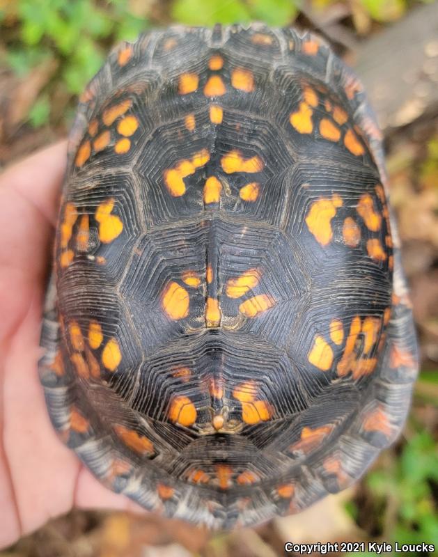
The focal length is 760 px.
Operator: Does the width of the turtle shell exceed 60 mm?
Robot: Yes
Operator: what length is the turtle shell
(in mm) Tell me briefly.
Robot: I'd guess 132 mm.
Operator: What is the distance between the camera and the turtle shell? (in mm) Tell me briefly.
Robot: It's about 186 mm away.
